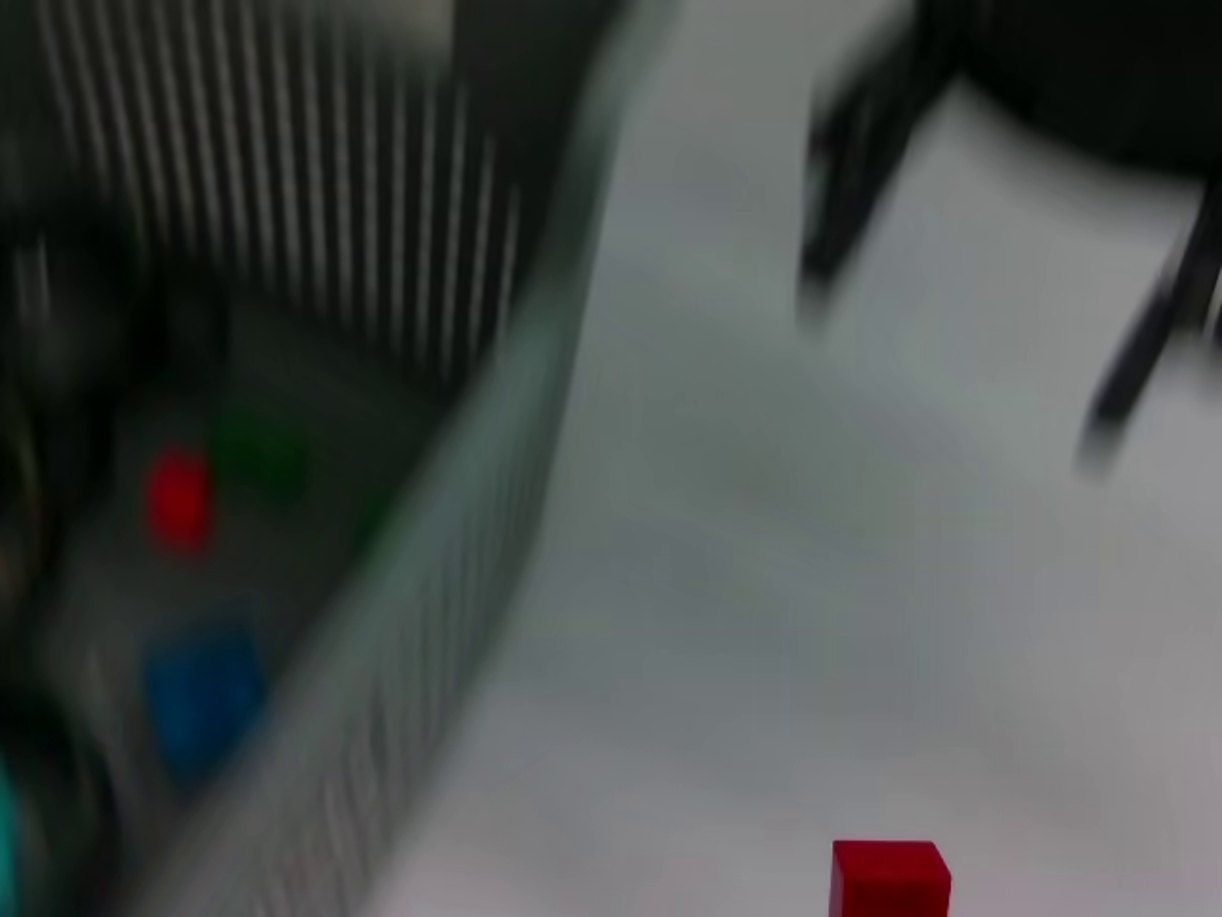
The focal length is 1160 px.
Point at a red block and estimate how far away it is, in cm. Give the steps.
Pixel: (180, 478)
Edges: (147, 501), (210, 501)
Size in the image = 210 - 147 = 63 px
True size ≈ 2.1 cm
Distance = focal length × true size / size in the image = 1160 × 2.1 / 63 = 38.7 cm
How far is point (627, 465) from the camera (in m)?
0.427
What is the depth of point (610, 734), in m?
0.367
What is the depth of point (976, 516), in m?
0.435
